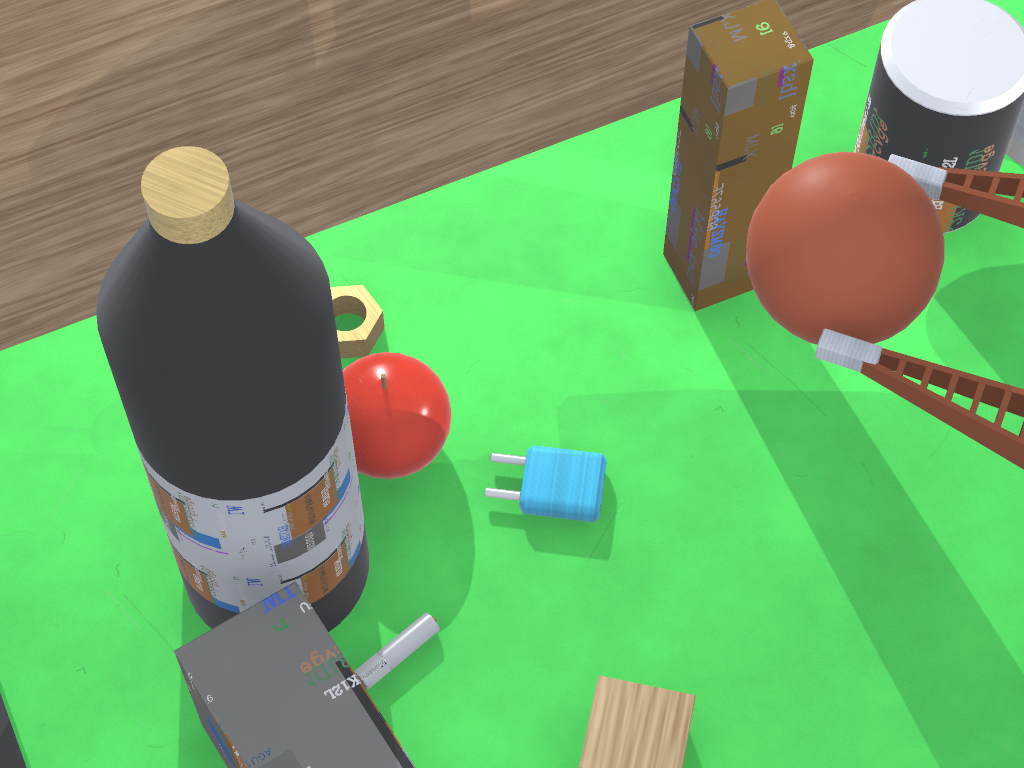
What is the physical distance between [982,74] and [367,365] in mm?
324

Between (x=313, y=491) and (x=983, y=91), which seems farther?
(x=983, y=91)

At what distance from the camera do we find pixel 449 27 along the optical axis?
4.418 feet

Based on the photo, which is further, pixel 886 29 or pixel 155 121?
pixel 155 121

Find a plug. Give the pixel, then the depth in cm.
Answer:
(557, 483), 97.4 cm

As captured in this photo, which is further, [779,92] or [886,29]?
[886,29]

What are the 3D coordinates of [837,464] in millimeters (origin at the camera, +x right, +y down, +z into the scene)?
(158, 39, 995)

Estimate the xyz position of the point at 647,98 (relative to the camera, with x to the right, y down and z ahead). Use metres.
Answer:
(0.101, -0.212, 1.517)

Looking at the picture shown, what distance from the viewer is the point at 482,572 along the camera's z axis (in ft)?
3.171

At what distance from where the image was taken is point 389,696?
0.936m

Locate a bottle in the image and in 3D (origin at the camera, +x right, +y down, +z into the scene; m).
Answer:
(236, 395), at (-0.100, 0.004, 0.744)

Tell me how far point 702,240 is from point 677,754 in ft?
0.831

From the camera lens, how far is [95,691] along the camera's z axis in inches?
36.89

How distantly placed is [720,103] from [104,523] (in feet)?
1.160

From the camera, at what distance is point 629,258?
1.054 meters

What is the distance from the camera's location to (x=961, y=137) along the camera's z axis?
3.225 feet

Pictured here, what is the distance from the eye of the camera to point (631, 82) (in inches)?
58.70

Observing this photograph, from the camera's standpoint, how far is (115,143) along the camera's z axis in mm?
1297

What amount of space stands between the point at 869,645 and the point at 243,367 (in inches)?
14.13
